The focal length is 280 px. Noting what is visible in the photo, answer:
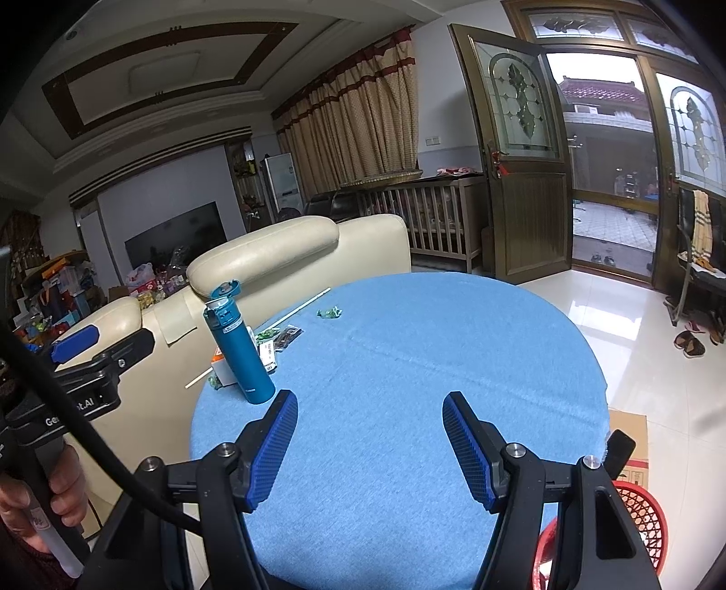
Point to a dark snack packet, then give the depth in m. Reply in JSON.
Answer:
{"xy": [287, 337], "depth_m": 0.699}

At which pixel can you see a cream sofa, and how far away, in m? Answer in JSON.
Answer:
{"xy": [254, 263], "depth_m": 0.755}

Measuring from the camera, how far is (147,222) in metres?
2.844

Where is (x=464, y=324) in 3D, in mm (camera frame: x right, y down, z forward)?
(220, 9, 598)

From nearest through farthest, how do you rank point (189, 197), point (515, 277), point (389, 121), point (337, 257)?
point (337, 257) → point (515, 277) → point (389, 121) → point (189, 197)

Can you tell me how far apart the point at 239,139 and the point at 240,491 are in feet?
16.033

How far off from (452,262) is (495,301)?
5.907 feet

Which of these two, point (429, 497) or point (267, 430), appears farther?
point (429, 497)

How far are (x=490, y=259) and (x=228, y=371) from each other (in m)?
2.037

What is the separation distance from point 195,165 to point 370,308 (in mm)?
4174

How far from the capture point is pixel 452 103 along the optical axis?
2.022m

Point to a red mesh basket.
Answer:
[645, 518]

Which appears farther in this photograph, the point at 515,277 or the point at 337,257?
the point at 515,277

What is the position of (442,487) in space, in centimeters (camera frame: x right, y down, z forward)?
(9.5, 20.7, 29.4)

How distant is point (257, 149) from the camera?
3.691m

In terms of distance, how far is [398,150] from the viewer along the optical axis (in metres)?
2.745

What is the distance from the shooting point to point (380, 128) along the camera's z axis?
2.656 m

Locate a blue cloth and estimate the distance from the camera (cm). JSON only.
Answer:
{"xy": [431, 354], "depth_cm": 53.2}

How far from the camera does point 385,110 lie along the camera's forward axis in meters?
2.481

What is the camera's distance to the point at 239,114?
325.4 centimetres

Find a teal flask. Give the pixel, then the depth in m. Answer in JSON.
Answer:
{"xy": [242, 354], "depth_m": 0.454}

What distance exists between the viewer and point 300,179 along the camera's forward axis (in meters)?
4.012

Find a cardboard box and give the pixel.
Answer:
(640, 448)
